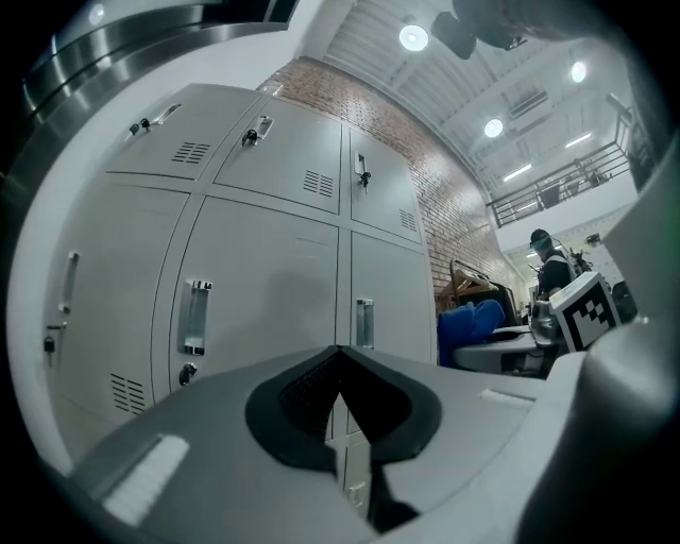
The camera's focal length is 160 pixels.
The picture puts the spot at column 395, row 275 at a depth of 37.6 centimetres.
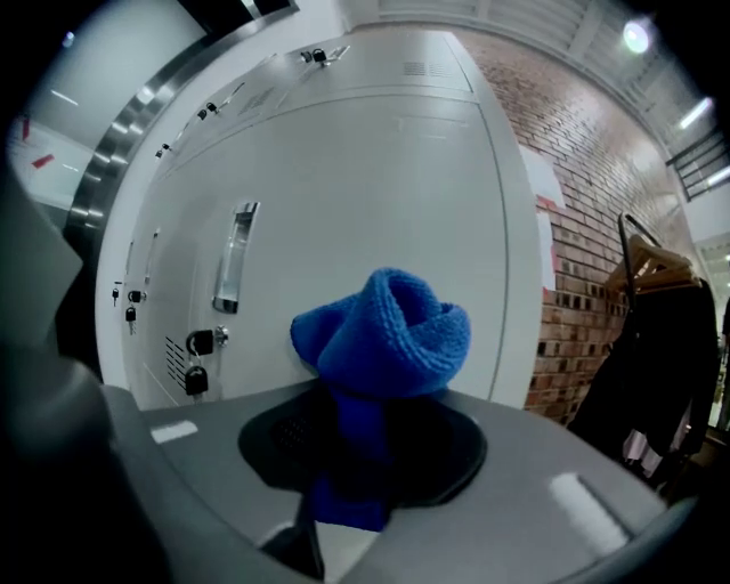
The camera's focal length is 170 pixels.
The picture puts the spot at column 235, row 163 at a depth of 15.6 centimetres.
